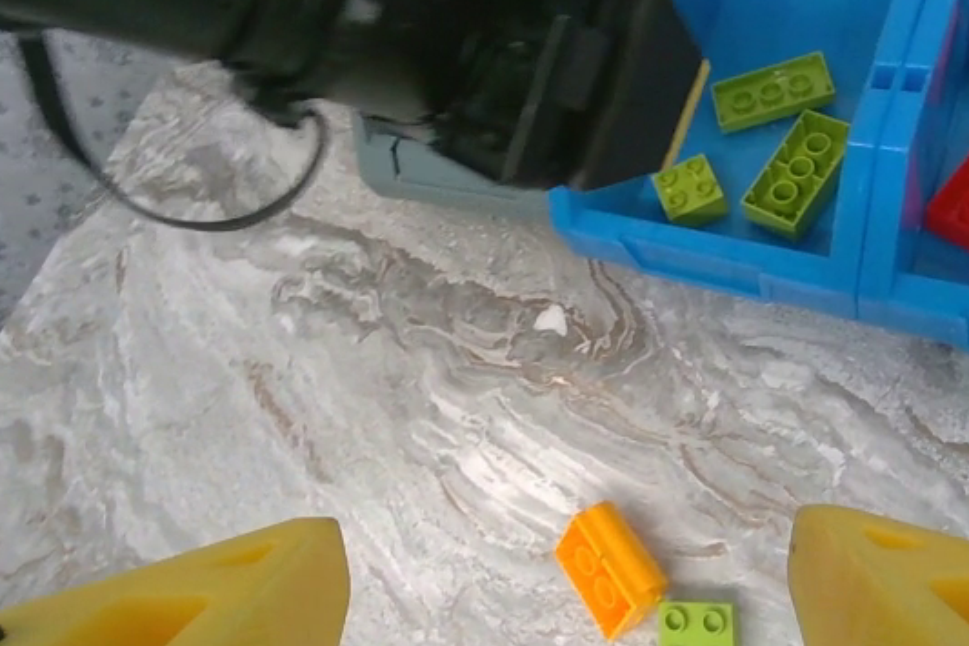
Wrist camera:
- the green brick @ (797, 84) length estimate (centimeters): 6.4
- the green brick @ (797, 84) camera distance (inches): 15.7
